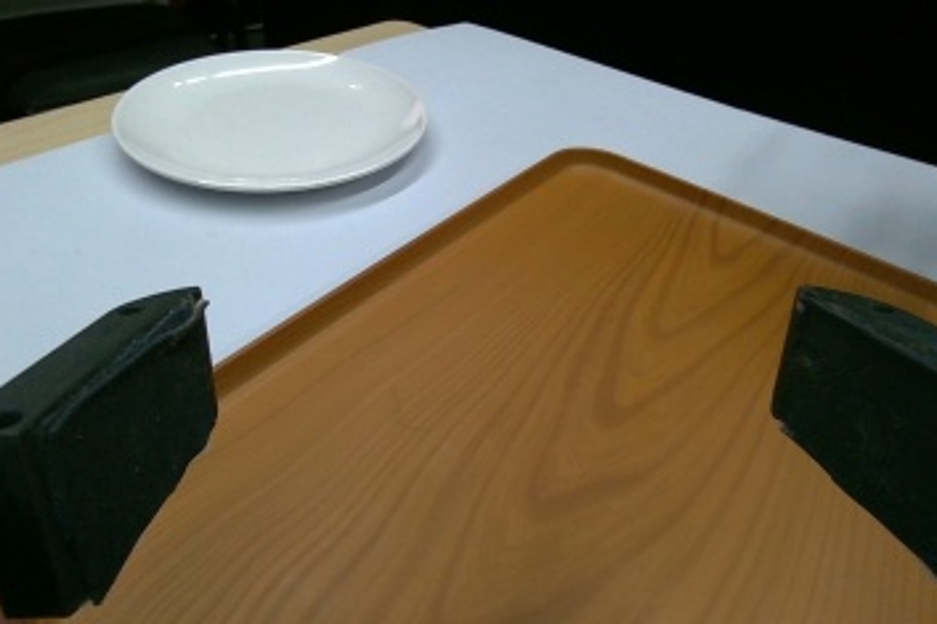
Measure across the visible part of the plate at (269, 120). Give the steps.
True size ≈ 19.5 cm
Edges: (112, 120), (426, 120)
Size in pixels = 426 - 112 = 314 px
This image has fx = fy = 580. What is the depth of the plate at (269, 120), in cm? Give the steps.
Depth = focal length × true size / size in pixels = 580 × 19.5 / 314 = 36.0 cm
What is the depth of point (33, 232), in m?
0.291
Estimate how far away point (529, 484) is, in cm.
20.7
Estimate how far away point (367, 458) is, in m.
0.209
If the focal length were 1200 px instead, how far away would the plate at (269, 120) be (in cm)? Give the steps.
Depth = focal length × true size / size in pixels = 1200 × 19.5 / 314 = 74.5 cm
